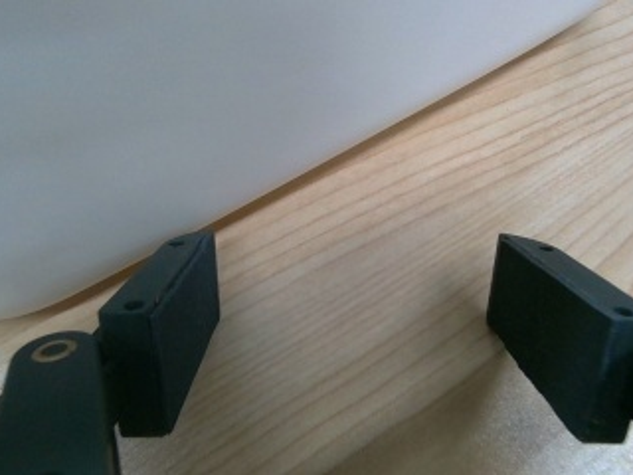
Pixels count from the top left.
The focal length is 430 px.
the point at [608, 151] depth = 13.1 cm
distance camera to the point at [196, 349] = 8.2 cm
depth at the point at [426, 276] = 11.0 cm
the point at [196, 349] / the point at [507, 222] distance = 8.7 cm
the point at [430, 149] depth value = 13.0 cm
